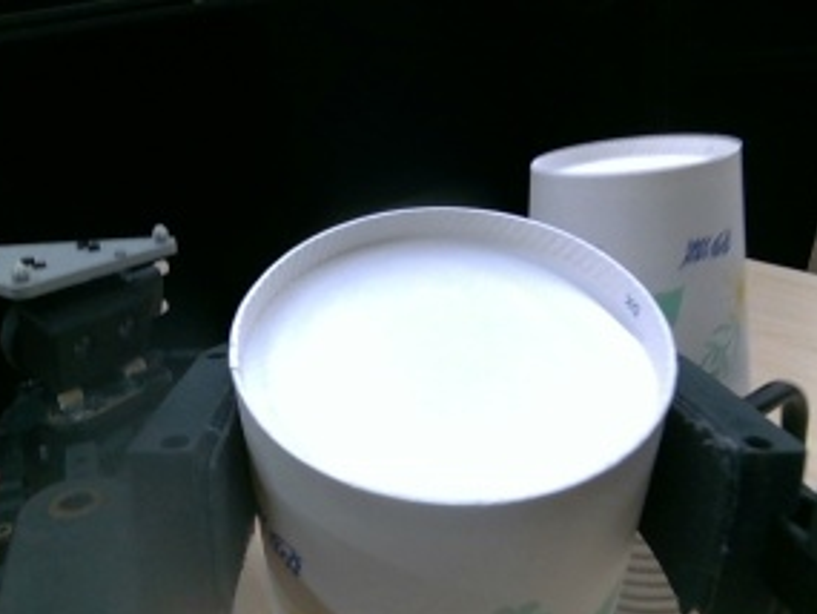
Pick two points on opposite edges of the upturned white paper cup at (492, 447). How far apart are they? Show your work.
Actual size ≈ 4.6 cm
Edge pixels: (250, 447), (655, 447)
Size in pixels = 655 − 250 = 405 px
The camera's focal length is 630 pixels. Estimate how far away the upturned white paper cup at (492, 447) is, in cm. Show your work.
Depth = focal length × actual size / size in pixels = 630 × 4.6 / 405 = 7.2 cm
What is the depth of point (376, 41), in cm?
118.4
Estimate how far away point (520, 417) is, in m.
0.074
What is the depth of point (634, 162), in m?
0.159
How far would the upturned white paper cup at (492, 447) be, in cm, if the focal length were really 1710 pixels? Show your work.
Depth = focal length × actual size / size in pixels = 1710 × 4.6 / 405 = 19.4 cm
